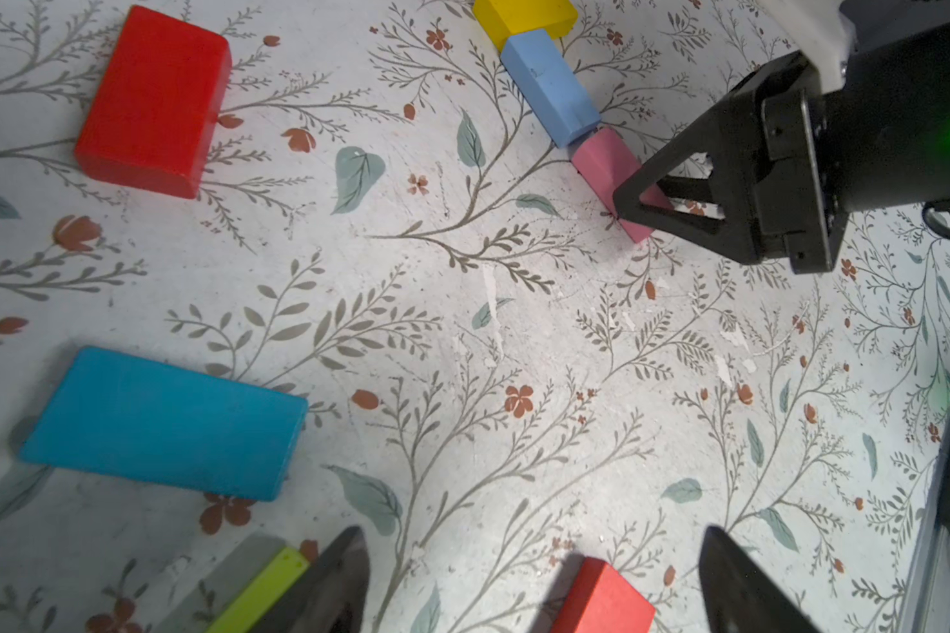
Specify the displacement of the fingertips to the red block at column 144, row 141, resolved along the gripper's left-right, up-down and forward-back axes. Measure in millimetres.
127 millimetres to the left / 69 millimetres up / 86 millimetres forward

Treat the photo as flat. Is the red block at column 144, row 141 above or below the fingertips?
above

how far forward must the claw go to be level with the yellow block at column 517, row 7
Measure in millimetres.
around 230 millimetres

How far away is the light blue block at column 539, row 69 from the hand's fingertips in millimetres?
around 224 millimetres

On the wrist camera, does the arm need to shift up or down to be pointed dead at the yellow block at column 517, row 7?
up

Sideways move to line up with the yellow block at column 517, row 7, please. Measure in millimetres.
8 millimetres to the left

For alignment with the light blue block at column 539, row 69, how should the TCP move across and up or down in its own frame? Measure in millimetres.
4 millimetres to the right / 88 millimetres up

